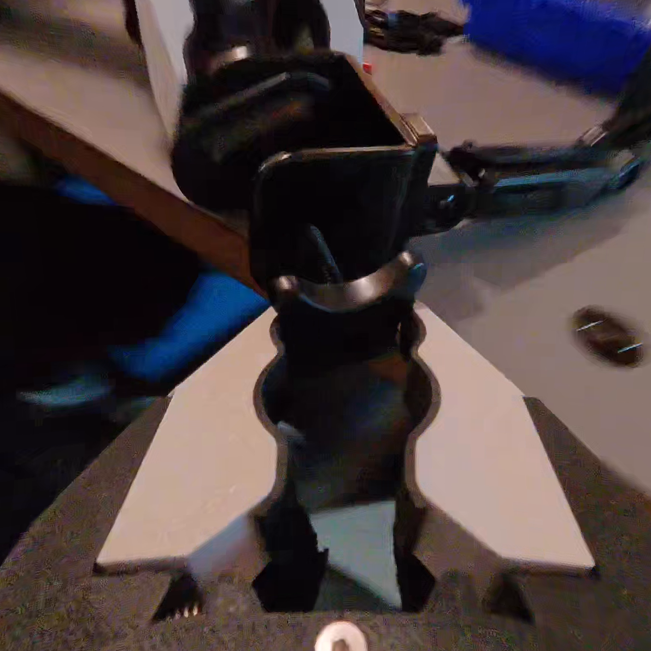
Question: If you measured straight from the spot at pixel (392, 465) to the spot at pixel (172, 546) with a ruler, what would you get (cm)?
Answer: 91.2

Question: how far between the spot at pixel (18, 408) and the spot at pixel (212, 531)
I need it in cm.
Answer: 37.5

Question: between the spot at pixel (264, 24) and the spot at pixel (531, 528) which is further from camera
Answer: spot at pixel (264, 24)

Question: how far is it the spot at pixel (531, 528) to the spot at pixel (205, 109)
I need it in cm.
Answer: 17.3

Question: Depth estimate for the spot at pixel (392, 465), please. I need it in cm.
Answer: 91.9

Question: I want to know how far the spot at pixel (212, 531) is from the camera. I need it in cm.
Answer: 6.5

